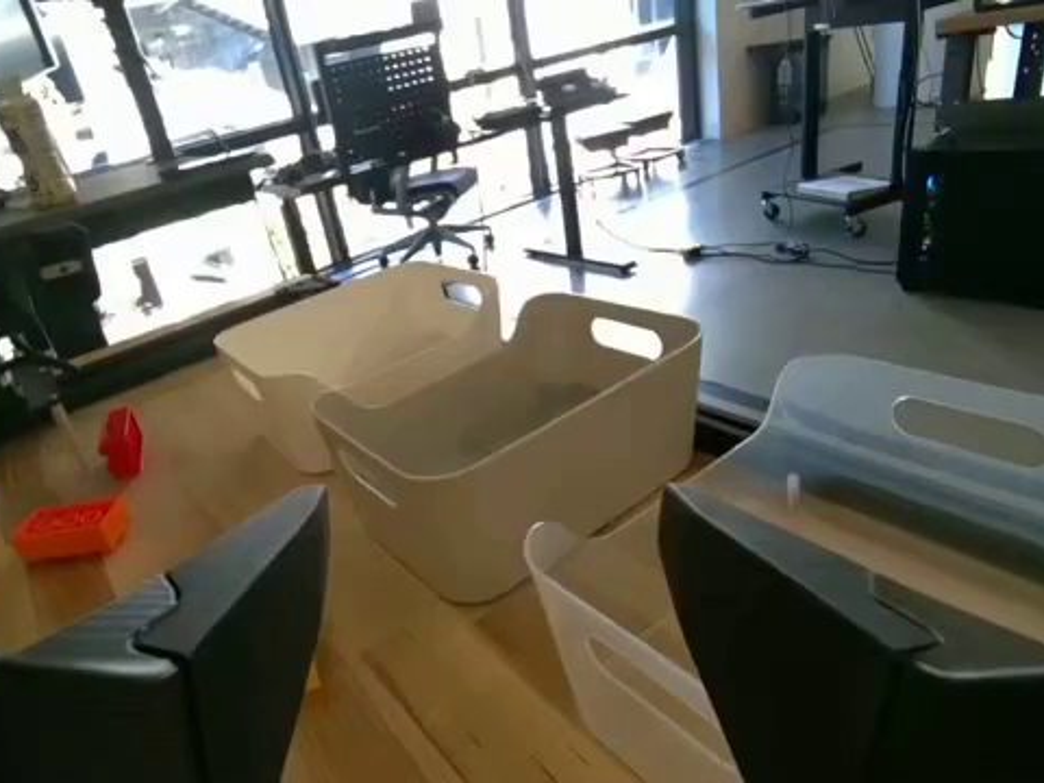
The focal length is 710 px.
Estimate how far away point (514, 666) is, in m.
0.308
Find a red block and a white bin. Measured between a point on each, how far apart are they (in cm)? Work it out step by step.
Red block: at (120, 446), depth ≈ 53.4 cm
White bin: at (394, 316), depth ≈ 62.6 cm
Gap across the image ≈ 23.1 cm
Depth gap = 62.6 − 53.4 = 9.2 cm
Total distance = √(gap across the image² + depth gap²) = √(23.1² + 9.2²) = 24.9 cm
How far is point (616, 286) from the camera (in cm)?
310.8
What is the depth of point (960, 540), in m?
0.307
